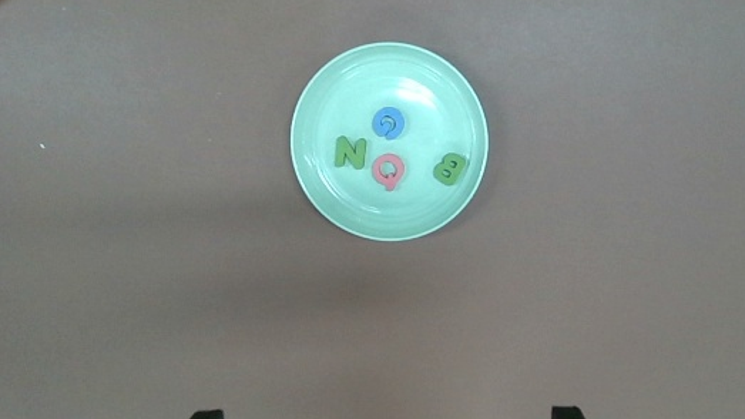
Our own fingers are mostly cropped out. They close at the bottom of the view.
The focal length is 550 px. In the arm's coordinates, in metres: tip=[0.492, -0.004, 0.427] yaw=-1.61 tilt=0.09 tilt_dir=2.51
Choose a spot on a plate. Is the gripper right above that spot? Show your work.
Plate: at (388, 123)
Where the gripper would land: (429, 199)
Error right in the image ≈ -0.043 m
Error up in the image ≈ 0.079 m
Image right, in the arm's axes = (cos(yaw), sin(yaw)) = (cos(-1.61), sin(-1.61)) = (-0.039, -0.999)
Image up, in the arm's axes = (-sin(yaw), cos(yaw)) = (0.999, -0.039)
Move = error right * image right + error up * image up = -0.043 * (-0.039, -0.999) + 0.079 * (0.999, -0.039) = (0.081, 0.040) m
Target = tip + move = (0.492, -0.004) + (0.081, 0.040) = (0.573, 0.036) m
Distance to move = sqrt(0.081^2 + 0.040^2) = 0.090 m
Lined up (within 0.02 m)? 0.090 >= 0.02, so no
